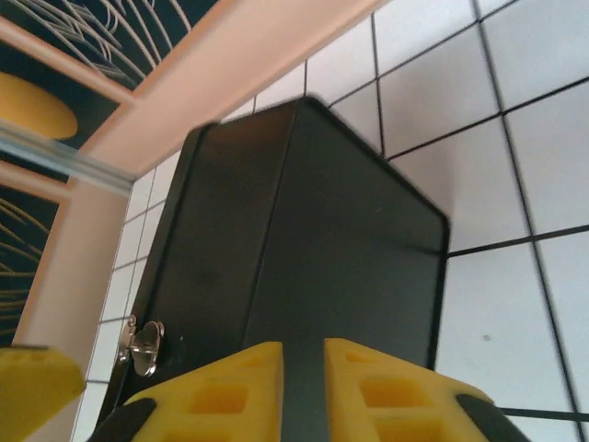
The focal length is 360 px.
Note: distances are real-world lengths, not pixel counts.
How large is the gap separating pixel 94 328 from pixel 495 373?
2.275 ft

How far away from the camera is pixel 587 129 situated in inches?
8.94

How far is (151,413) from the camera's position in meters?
0.060

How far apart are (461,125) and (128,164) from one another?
706 millimetres

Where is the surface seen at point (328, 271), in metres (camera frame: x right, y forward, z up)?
(0.015, 0.165, -0.021)

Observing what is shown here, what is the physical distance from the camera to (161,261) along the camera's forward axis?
0.584ft

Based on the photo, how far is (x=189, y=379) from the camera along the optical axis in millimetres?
71

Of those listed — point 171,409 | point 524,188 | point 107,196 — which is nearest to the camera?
point 171,409

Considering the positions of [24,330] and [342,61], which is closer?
[342,61]

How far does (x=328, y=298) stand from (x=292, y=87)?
14.89 inches

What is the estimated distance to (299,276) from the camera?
15.2 cm

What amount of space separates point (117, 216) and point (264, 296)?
781 mm

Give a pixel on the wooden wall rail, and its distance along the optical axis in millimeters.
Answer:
(230, 55), 521 millimeters

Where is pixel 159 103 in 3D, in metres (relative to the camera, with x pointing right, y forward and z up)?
(-0.230, 0.618, 0.207)

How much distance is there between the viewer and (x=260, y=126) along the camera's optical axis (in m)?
0.164

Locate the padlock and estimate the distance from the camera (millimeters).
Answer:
(143, 347), 159 millimeters

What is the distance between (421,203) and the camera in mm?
239

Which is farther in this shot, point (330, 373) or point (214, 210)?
point (214, 210)

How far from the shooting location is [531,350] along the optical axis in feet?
0.691
